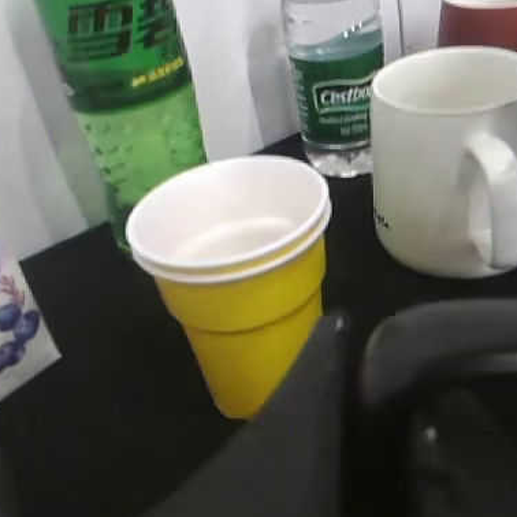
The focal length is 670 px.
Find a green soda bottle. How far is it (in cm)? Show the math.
Pixel: (112, 43)
Opposite edges: (58, 70), (180, 29)
Span in pixels = sqrt((180 - 58)^2 + (70 - 29)^2) = 129 px
Physical span: about 5.3 cm
Distance = focal length * physical span / span in pixels = 670 * 5.3 / 129 = 27.5 cm
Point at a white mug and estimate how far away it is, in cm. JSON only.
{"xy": [461, 159], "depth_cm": 27.4}
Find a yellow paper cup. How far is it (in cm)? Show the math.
Pixel: (235, 275)
Opposite edges: (173, 318), (324, 234)
Span in pixels = sqrt((324 - 173)^2 + (318 - 234)^2) = 173 px
Physical span: about 5.6 cm
Distance = focal length * physical span / span in pixels = 670 * 5.6 / 173 = 21.7 cm
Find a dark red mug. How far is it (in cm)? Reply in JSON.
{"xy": [516, 22], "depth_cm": 38.8}
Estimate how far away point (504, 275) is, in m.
0.301
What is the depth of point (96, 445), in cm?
24.2
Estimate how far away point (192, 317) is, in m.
0.214
